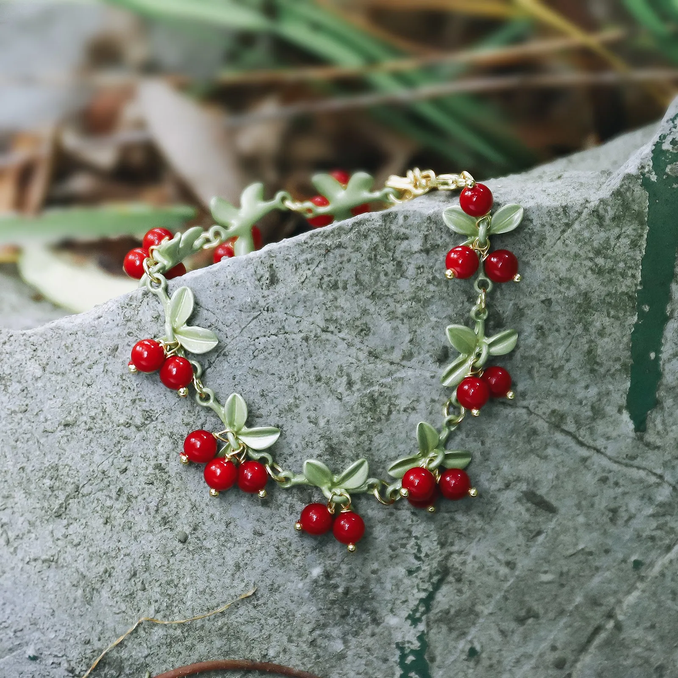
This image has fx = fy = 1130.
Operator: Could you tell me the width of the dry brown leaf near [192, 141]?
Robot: 15 millimetres.
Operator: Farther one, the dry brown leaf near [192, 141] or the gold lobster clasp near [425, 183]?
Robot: The dry brown leaf.
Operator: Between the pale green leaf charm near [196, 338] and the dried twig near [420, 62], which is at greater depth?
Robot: The dried twig.
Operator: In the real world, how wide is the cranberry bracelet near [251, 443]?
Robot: 64 millimetres.
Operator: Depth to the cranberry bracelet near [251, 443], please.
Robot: 183 millimetres.
